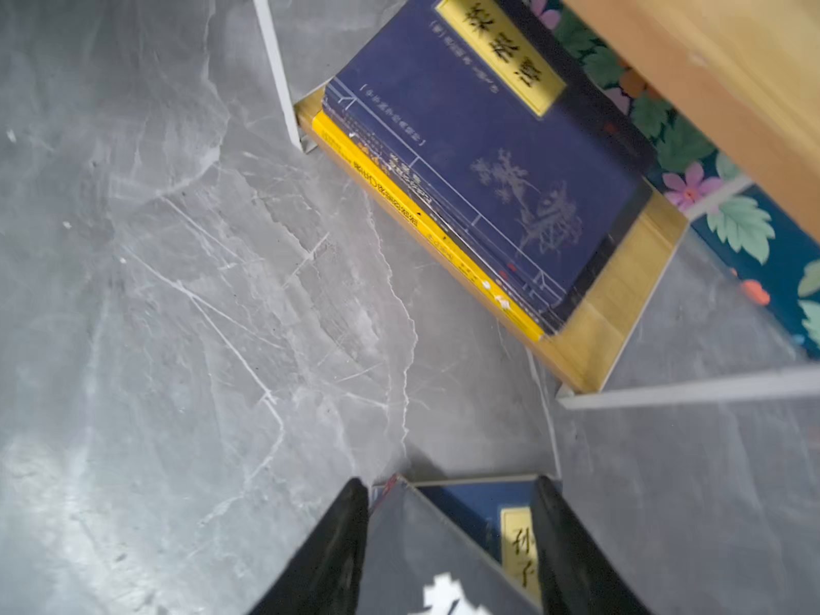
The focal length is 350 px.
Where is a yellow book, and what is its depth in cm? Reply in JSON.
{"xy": [336, 139], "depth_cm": 23.4}
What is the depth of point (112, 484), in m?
0.193
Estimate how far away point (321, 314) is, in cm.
24.6
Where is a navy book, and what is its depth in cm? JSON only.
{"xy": [466, 93], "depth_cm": 22.0}
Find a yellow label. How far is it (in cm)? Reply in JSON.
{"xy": [479, 22], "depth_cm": 22.3}
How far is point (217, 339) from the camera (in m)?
0.224
